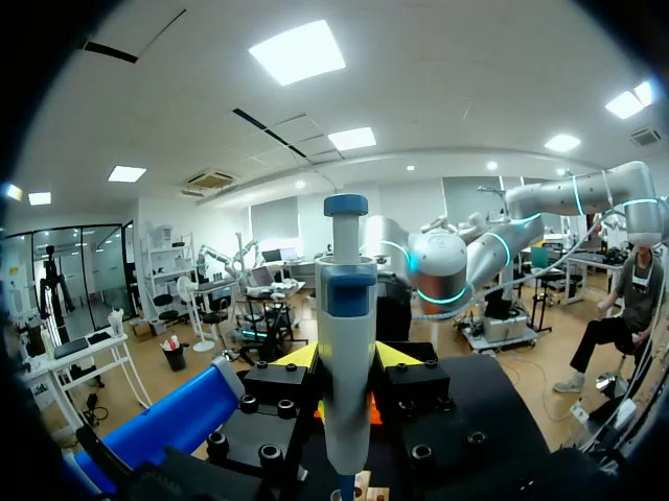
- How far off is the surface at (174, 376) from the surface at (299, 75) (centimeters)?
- Approx. 310 cm
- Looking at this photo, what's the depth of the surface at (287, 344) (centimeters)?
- Approx. 248 cm
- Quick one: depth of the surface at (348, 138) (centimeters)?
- Approx. 273 cm
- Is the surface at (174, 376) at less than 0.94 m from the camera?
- Nope
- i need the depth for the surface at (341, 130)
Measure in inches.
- Approx. 101 in
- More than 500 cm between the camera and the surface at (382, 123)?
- Nope
